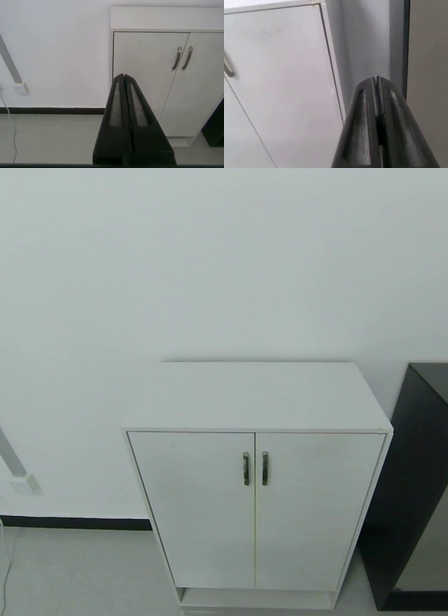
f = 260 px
The picture puts the spot at pixel (334, 132) at a depth of 77.8 cm.
The camera is separated from the spot at pixel (429, 8) by 49.4 cm.
The spot at pixel (415, 21) is at a depth of 51.2 cm.
Relative to the camera, the spot at pixel (434, 51) sits at a depth of 55.8 cm.
Measured in 3D, the distance from the spot at pixel (334, 132) to the spot at pixel (434, 51) is 38.2 cm.
The vector from the spot at pixel (429, 8) to the spot at pixel (415, 21) has a length of 3.6 cm.
